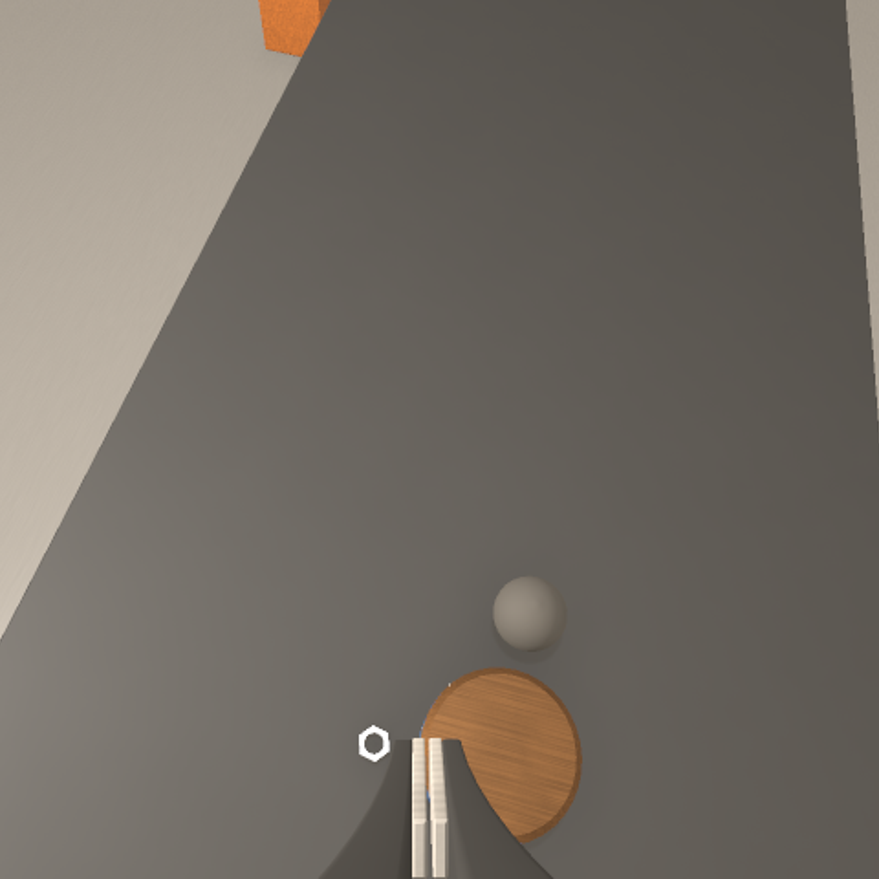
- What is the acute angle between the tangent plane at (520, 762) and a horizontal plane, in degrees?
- ~0°
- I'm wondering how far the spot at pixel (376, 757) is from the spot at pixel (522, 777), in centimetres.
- ~8 centimetres
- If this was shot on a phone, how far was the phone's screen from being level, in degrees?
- ~28°
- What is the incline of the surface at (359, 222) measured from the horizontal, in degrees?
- ~0°
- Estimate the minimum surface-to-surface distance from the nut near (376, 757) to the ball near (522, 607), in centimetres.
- ~8 centimetres
